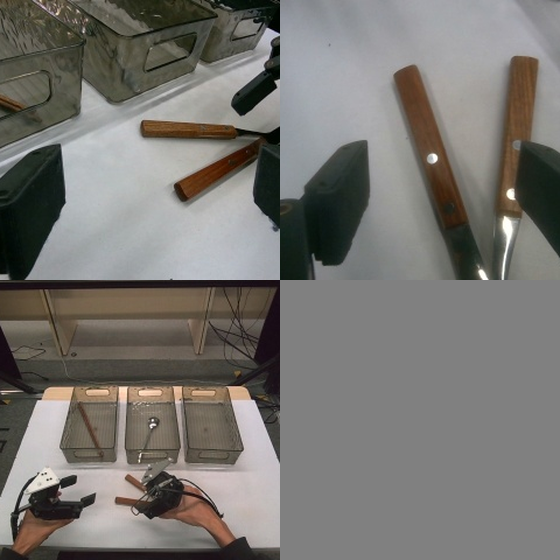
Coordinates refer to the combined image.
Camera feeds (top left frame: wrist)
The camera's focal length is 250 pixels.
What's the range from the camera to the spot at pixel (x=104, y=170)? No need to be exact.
21 cm
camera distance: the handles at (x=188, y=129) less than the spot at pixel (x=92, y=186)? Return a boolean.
false
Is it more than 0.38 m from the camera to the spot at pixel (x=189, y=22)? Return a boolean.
false
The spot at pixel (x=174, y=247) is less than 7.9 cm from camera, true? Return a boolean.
false
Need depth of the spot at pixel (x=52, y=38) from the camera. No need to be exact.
23 cm
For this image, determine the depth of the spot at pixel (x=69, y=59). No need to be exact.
20 cm
